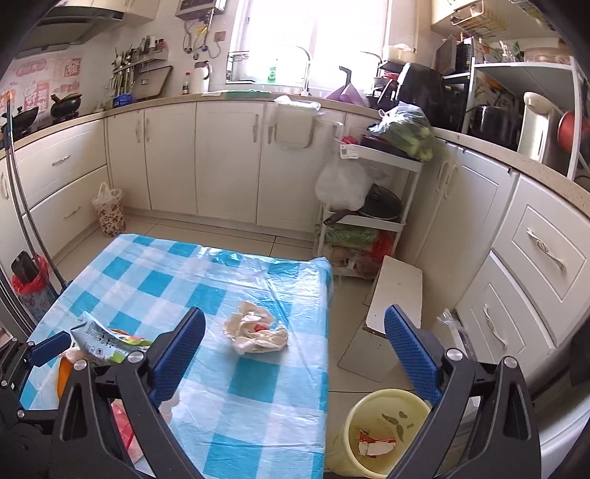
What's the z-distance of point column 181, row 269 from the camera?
Approx. 38.8 cm

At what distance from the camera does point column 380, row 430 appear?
Approx. 43.8 cm

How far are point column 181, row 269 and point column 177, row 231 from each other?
Approx. 99.5 cm

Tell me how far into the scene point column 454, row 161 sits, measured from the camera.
Approx. 61.2 cm

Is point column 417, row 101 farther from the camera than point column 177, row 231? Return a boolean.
False

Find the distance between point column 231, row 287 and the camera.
Approx. 37.3 cm

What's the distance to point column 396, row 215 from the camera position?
Approx. 90.2 cm

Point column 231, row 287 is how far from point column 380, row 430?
Approx. 56.2 cm

